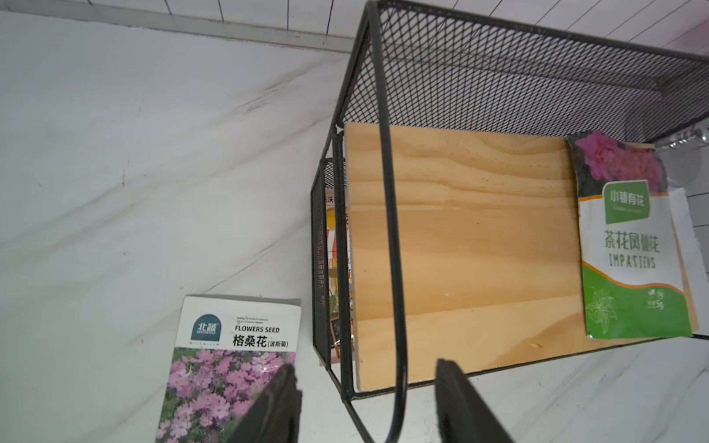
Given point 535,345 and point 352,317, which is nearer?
point 352,317

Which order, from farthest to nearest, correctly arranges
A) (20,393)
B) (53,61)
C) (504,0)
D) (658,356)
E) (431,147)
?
(658,356) → (504,0) → (53,61) → (20,393) → (431,147)

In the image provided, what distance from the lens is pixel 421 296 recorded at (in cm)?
18.4

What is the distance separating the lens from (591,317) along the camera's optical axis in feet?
0.683

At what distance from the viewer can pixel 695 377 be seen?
19.10 inches

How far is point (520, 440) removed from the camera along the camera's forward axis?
38.2 centimetres

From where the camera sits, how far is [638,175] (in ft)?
0.752

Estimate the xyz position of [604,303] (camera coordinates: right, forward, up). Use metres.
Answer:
(0.173, 0.211, -0.053)

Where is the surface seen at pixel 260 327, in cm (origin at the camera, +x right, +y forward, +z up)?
(-9.6, 30.6, -10.0)

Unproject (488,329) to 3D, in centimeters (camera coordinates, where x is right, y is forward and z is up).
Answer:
(8.5, 19.3, -6.3)

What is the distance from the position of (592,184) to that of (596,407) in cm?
36.7

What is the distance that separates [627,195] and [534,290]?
4.17 inches

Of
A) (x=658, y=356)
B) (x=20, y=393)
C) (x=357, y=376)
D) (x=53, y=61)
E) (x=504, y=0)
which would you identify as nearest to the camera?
(x=357, y=376)

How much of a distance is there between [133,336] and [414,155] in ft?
0.964

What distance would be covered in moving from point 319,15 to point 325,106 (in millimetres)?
101

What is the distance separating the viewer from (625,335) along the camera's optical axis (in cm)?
21.1

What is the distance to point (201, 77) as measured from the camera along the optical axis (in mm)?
326

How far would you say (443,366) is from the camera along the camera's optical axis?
0.089 metres

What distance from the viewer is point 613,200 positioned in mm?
221

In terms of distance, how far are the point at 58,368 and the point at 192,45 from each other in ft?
1.064

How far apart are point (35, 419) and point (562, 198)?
45.4cm

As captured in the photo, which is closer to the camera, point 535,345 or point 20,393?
point 535,345

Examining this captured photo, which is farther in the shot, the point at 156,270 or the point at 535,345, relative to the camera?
the point at 156,270
